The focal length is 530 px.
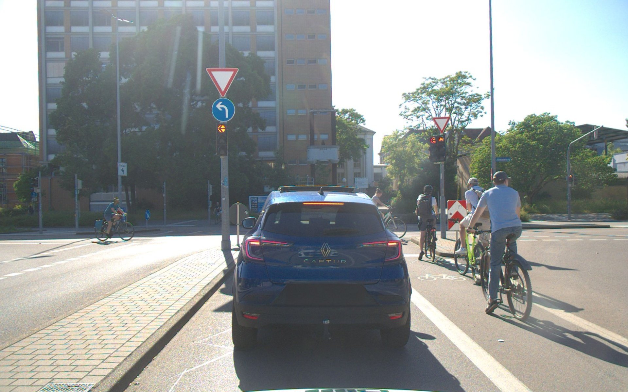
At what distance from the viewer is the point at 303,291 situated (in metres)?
4.85

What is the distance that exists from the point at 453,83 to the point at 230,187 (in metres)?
34.1

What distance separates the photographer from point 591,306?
7360 millimetres

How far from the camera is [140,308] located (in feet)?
21.4

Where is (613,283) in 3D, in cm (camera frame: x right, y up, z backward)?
(519, -153, -930)

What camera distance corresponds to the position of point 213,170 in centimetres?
5428

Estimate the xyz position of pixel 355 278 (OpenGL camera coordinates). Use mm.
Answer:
(332, -750, -4855)

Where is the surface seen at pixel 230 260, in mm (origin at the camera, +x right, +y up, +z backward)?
(-1903, -1397, -11386)

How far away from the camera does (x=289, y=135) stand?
79.6 m

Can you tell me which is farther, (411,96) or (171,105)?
(411,96)

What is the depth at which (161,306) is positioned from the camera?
6.75 m

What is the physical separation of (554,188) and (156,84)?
137 ft

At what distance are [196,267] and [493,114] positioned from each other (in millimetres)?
19548

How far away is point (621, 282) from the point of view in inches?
370

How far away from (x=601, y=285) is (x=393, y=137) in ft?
231

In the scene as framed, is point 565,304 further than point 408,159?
No

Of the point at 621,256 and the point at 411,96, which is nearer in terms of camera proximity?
the point at 621,256

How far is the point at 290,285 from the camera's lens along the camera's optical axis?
15.8 feet

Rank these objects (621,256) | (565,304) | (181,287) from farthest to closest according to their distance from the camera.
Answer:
(621,256), (181,287), (565,304)

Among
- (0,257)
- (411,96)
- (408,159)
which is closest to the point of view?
(0,257)

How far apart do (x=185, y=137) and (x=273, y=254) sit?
167ft

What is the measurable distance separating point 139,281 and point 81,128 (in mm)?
46230

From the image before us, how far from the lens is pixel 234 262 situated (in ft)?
36.7
